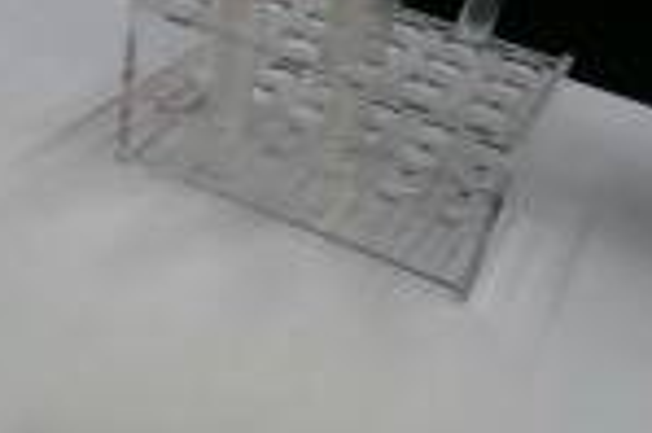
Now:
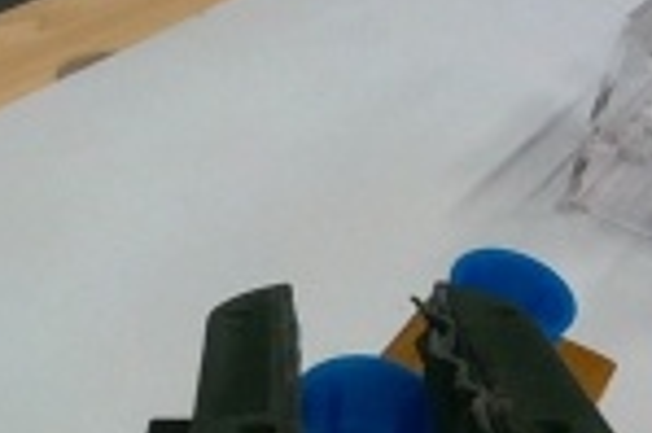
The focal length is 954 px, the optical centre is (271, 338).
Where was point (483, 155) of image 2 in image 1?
[61, 115]
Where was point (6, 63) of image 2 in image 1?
out of view
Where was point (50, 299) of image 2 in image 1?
out of view
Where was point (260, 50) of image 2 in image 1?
out of view
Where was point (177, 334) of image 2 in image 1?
out of view
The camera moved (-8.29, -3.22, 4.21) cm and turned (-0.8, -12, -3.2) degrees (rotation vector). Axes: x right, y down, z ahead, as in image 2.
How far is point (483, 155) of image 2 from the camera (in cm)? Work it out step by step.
Same point in image 1: (61, 115)
Lens distortion: small
Without the rotation = (61, 115) rotated by (0.8, 12, 3.2) degrees = (276, 100)
Parallax in x = 276 − 483 = -207 px
Pixels from centre = 276 − 271 = 5 px
Depth = (focal length × move right − pixels from centre × move ahead) / parallax = (954 × (-8.29) − 5 × 4.21) / (-207) = (-7908.66 − 21.05) / (-207) = -7929.71 / (-207) = 38.3 cm
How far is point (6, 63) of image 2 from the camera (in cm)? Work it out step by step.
Same point in image 1: out of view, so can't triangulate
Depth ≈ 44.4 cm
